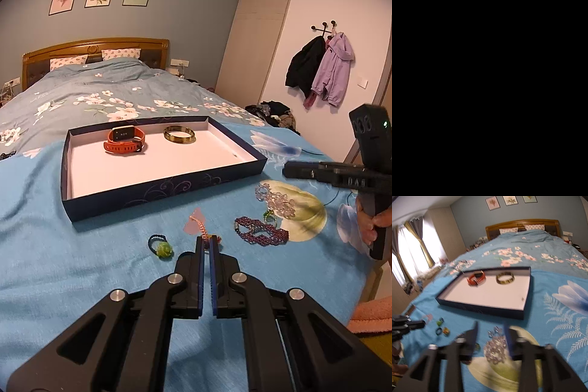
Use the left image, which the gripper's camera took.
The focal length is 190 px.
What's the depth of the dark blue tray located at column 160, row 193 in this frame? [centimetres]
21.2
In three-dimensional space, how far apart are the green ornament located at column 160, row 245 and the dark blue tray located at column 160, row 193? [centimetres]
6.9
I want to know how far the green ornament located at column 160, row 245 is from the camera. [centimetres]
16.4
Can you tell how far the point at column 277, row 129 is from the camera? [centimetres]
53.6
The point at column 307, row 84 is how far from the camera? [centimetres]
117.3
